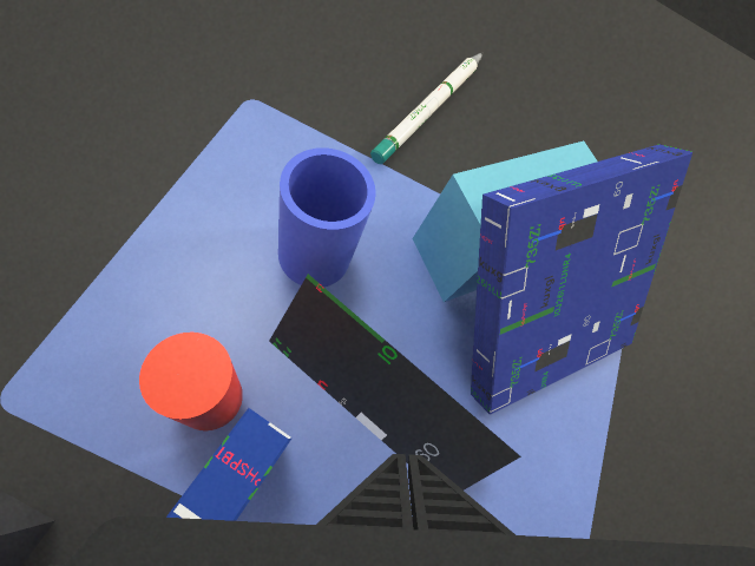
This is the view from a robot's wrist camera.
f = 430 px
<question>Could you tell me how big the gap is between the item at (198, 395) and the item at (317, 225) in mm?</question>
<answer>54</answer>
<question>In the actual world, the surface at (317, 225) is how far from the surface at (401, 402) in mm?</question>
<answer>83</answer>
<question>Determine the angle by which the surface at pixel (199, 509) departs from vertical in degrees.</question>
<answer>90</answer>
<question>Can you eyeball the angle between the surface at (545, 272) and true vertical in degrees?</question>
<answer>38</answer>
